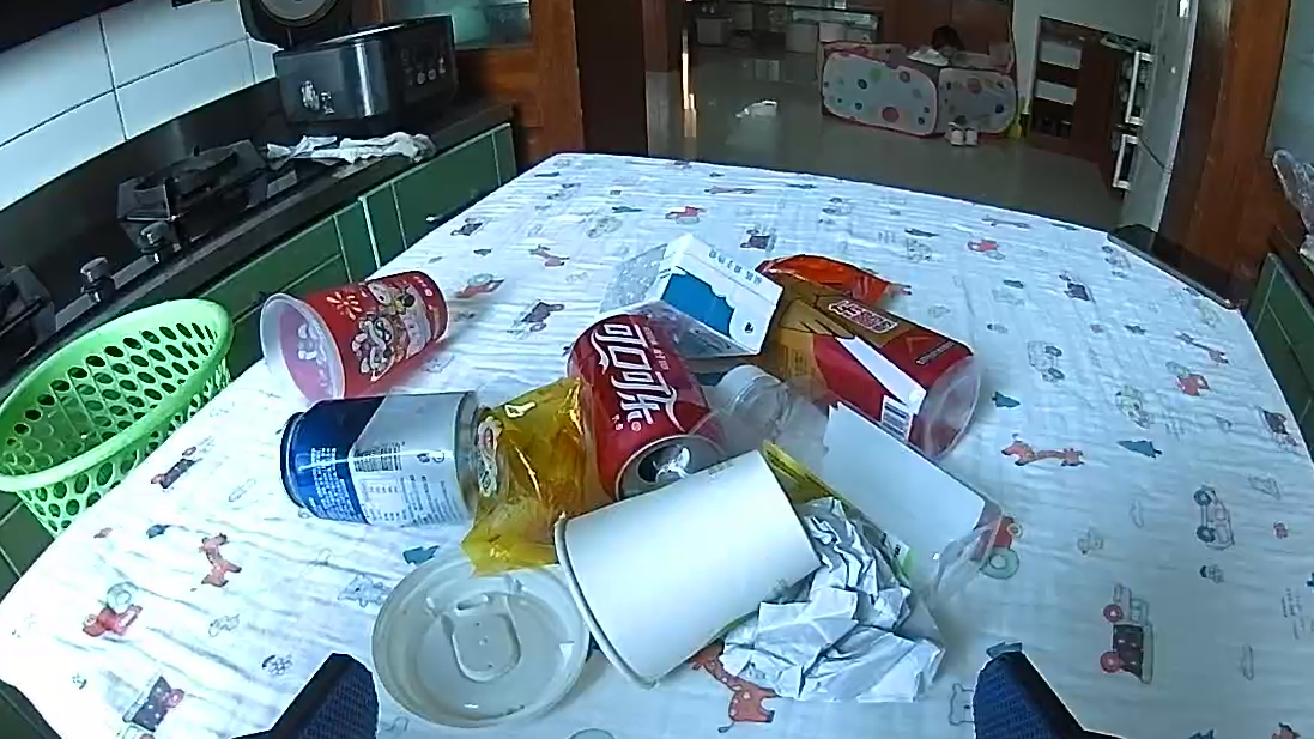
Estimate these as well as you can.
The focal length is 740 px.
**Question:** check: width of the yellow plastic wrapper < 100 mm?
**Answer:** yes

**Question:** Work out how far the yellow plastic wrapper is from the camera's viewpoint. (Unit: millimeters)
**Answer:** Roughly 332 mm from the viewpoint.

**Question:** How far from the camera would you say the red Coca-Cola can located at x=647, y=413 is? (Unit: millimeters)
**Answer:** It's 333 mm away.

